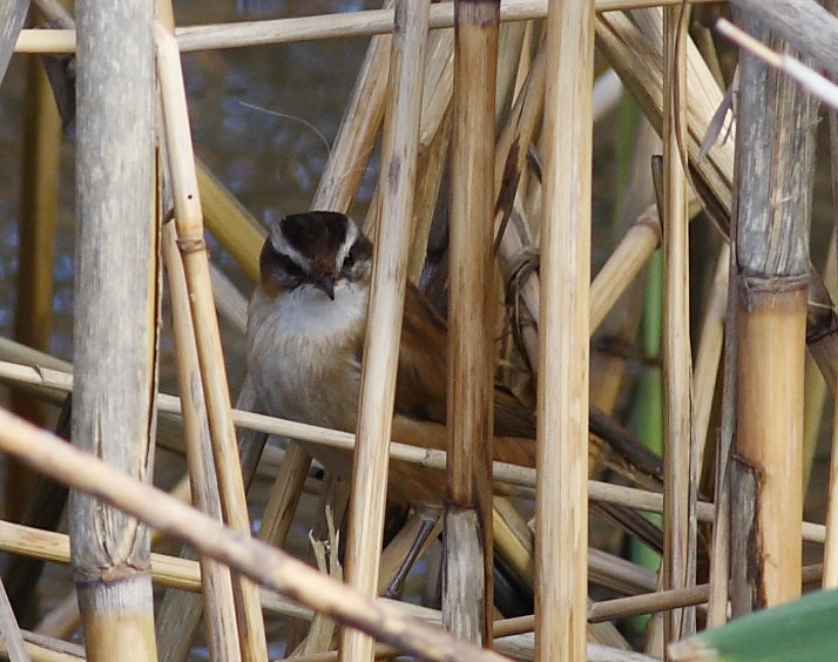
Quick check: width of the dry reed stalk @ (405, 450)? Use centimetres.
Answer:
The estimated width of the dry reed stalk @ (405, 450) is 0.5 centimetres.
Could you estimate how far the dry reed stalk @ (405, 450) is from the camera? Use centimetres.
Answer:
In camera coordinates, the dry reed stalk @ (405, 450) has a depth of 50.6 centimetres.
